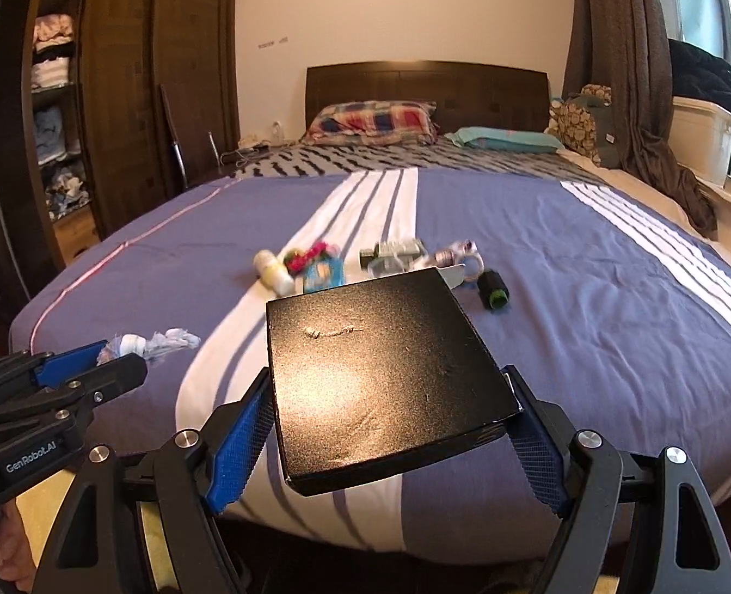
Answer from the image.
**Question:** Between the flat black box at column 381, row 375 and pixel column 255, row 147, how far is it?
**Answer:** Roughly 222.6 centimeters.

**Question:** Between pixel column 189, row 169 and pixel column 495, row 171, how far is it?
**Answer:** Roughly 150.9 centimeters.

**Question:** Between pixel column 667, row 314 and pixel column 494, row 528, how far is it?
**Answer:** Roughly 32.8 centimeters.

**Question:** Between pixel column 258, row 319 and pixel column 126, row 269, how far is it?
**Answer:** Roughly 35.1 centimeters.

